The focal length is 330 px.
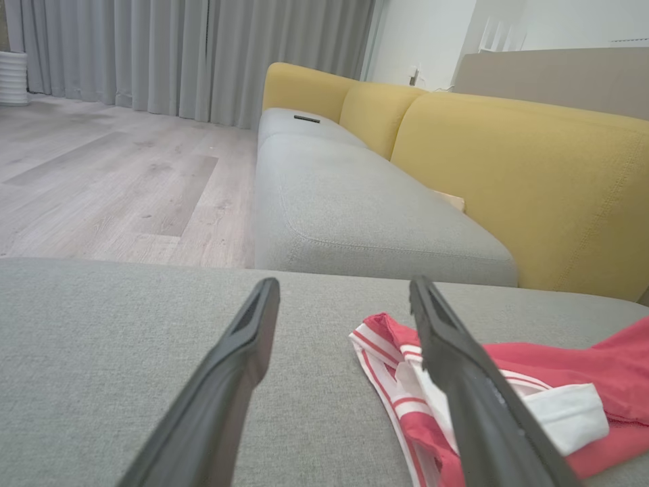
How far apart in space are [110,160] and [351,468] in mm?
2051

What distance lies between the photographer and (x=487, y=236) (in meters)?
0.785

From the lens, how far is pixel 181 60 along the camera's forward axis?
3180 millimetres

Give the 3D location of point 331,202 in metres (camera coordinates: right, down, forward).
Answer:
(0.016, -0.088, 0.720)

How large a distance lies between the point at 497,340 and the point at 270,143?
3.946 feet

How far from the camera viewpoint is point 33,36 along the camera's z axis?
9.508 feet

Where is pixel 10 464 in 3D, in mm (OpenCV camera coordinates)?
(-166, 116, 166)

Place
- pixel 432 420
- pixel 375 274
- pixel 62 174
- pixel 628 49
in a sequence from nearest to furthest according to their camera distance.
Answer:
pixel 432 420 < pixel 375 274 < pixel 628 49 < pixel 62 174

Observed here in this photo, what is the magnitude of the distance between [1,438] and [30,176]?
1657 mm

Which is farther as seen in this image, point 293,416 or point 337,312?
point 337,312

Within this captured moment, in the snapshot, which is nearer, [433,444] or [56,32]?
[433,444]

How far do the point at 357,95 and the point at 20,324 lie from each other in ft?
7.954

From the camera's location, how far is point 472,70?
1618 millimetres

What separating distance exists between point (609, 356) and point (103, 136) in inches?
103.87

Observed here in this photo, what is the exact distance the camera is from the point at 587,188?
0.648 m

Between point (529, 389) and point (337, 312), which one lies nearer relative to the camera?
point (529, 389)

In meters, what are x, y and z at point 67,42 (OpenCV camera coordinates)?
(-2.249, -1.767, 2.964)

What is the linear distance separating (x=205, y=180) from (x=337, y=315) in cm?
164.5

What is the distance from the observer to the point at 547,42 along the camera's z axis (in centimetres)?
147.4

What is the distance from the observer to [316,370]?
25.7 centimetres

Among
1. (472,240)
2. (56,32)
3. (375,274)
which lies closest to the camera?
(375,274)

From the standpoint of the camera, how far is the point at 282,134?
4.784 feet

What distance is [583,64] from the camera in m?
1.009
